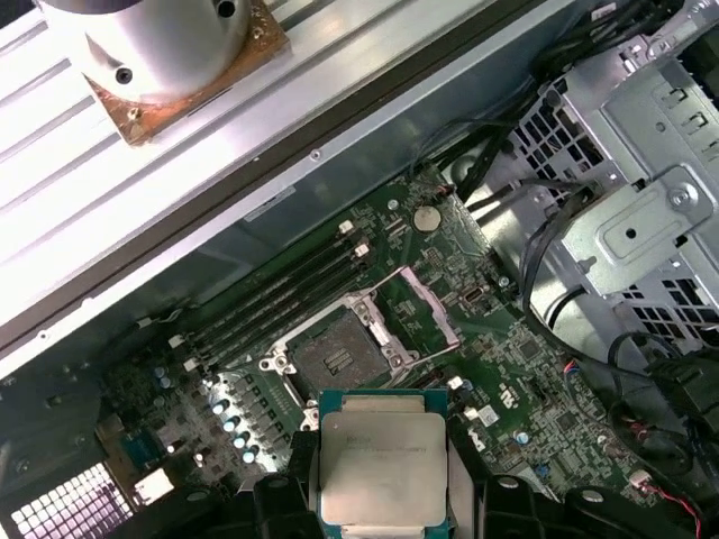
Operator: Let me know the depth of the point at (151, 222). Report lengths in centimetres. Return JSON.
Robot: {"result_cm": 36.1}
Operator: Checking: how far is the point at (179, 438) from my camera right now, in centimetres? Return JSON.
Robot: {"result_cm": 32.8}
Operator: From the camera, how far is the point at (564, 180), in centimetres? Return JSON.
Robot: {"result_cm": 31.5}
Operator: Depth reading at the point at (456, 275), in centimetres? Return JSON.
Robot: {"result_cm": 33.4}
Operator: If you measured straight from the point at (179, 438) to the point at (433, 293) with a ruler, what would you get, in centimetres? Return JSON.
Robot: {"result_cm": 21.6}
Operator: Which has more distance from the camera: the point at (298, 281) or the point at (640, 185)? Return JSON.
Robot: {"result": "point at (298, 281)"}
